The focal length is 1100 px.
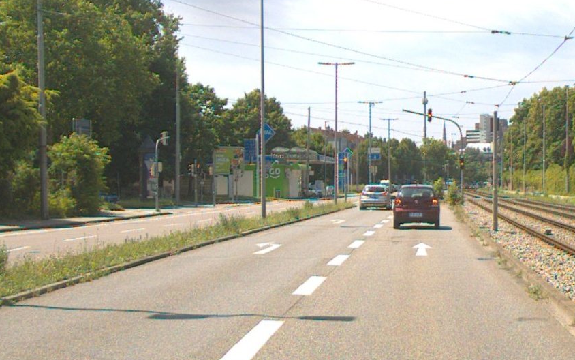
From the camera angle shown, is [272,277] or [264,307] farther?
[272,277]

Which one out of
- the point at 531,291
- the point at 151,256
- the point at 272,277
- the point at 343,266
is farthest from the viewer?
the point at 151,256

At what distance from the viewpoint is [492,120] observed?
34471 mm

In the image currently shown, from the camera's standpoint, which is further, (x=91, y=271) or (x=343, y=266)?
(x=343, y=266)

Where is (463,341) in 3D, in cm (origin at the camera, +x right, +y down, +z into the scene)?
(165, 145, 1021)

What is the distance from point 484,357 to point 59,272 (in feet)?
30.1

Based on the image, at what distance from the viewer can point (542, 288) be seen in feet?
50.2

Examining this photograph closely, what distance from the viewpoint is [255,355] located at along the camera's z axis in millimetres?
9686

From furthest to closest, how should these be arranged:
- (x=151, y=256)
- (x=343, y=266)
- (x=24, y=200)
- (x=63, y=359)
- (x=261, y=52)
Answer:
1. (x=24, y=200)
2. (x=261, y=52)
3. (x=151, y=256)
4. (x=343, y=266)
5. (x=63, y=359)

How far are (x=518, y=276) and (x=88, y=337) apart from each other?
880 cm

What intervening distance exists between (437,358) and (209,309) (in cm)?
458

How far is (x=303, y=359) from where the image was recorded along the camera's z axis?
30.6 ft

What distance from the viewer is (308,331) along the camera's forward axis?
1125 centimetres

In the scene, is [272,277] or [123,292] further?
[272,277]

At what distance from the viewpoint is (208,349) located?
993 centimetres

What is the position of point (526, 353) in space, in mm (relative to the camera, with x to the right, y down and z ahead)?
(2096, 1459, 9518)

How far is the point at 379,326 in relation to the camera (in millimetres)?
11460

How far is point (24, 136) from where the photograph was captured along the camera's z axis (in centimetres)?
4964

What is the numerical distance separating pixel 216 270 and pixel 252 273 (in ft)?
2.39

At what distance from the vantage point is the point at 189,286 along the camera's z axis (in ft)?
52.8

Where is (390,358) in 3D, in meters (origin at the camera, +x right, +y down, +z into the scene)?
(0.87, 1.44, 9.27)

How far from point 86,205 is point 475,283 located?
44058mm

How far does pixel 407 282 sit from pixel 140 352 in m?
7.31
